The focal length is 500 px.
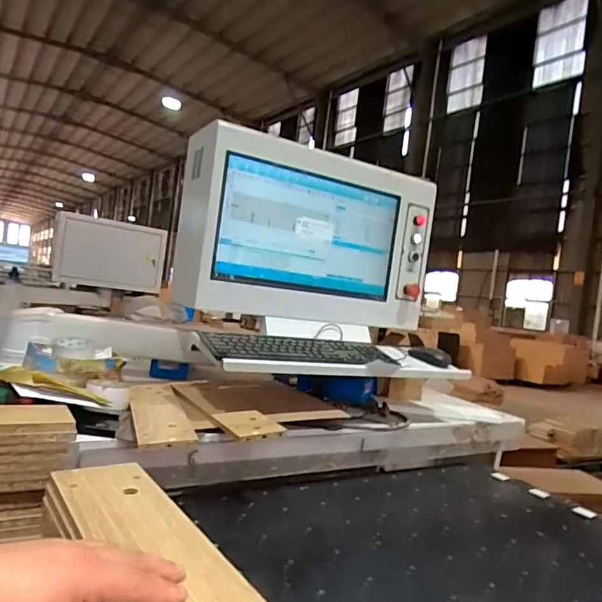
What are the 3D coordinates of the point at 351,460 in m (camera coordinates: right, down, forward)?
(0.106, 0.336, 1.055)

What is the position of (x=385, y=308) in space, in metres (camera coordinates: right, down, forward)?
(0.214, 0.020, 1.265)

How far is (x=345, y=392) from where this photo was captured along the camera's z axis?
1.29 metres

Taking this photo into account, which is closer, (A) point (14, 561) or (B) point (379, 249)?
(A) point (14, 561)

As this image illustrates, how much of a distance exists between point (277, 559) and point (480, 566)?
12.54 inches

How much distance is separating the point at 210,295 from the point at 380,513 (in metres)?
0.54

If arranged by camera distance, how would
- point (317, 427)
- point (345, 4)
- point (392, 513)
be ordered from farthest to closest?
point (317, 427), point (392, 513), point (345, 4)

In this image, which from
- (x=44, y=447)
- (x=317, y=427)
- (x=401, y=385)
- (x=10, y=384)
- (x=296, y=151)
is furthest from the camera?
(x=401, y=385)

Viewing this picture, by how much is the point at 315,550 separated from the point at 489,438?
69.3 cm

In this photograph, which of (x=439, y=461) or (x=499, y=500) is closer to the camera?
(x=499, y=500)

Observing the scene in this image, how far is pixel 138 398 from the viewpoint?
0.96m

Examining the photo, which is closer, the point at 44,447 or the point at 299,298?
the point at 44,447

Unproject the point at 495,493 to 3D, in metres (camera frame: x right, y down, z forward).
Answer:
(0.417, 0.413, 1.075)

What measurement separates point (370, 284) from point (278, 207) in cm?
34.3

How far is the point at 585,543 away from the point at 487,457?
0.43m

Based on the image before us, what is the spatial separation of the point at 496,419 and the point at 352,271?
1.696 feet

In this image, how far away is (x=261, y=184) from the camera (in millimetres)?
1048

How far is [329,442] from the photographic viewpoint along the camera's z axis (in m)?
1.03

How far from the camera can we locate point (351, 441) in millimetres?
1047

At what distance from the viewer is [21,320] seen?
3.875ft

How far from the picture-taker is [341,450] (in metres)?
1.04

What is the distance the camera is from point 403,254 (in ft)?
4.07

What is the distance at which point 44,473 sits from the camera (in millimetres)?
624
